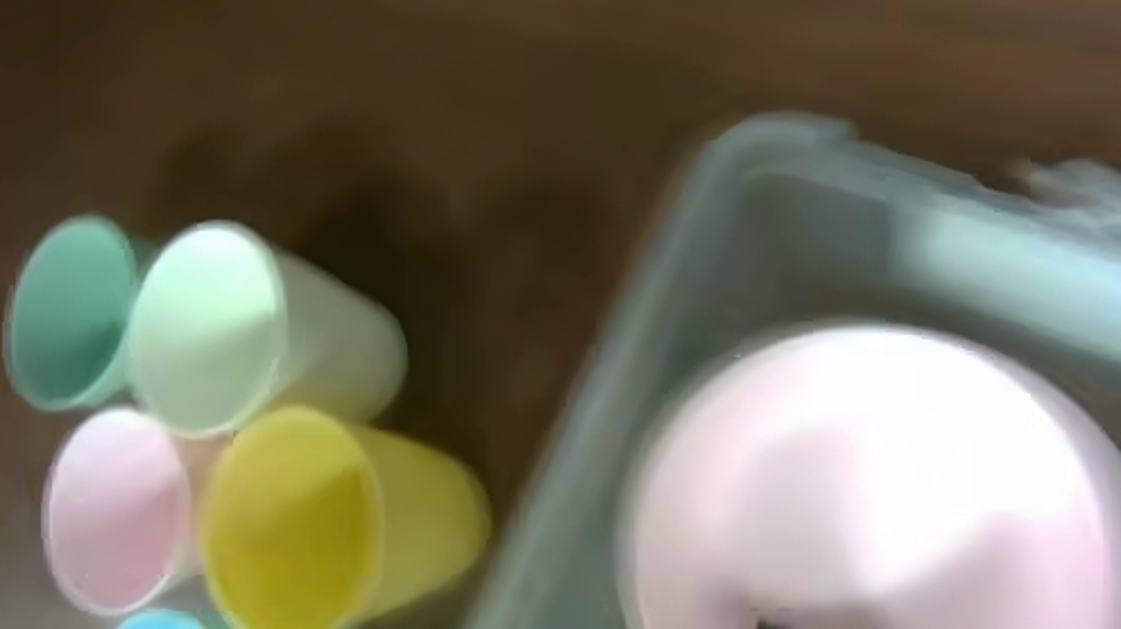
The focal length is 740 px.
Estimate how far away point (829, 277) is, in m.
0.252
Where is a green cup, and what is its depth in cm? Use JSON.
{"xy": [75, 293], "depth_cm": 32.1}
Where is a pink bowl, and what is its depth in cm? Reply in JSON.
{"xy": [884, 503], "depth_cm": 19.1}
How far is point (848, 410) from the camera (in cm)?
19.3
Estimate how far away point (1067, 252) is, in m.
0.164
